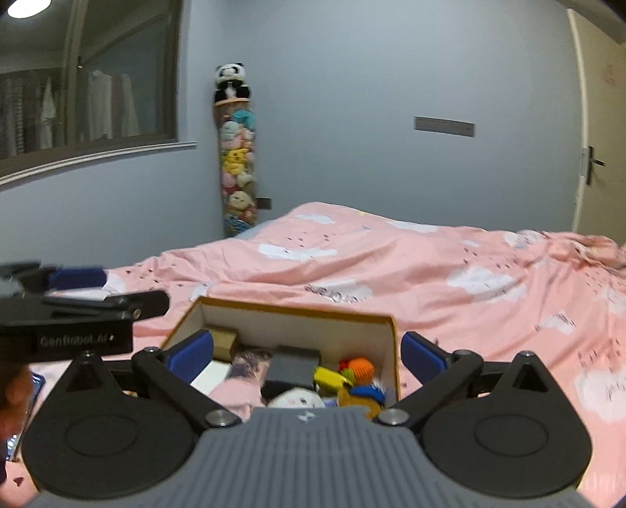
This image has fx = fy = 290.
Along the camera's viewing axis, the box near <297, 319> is 43 centimetres out.
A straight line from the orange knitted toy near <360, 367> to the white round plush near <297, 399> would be 12 centimetres long.
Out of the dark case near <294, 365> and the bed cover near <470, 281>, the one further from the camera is the bed cover.
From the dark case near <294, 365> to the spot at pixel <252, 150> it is 196 centimetres.
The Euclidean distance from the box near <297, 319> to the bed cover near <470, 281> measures 46 centimetres.
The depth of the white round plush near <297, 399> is 33 centimetres.
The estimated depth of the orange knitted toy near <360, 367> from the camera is 40 centimetres.
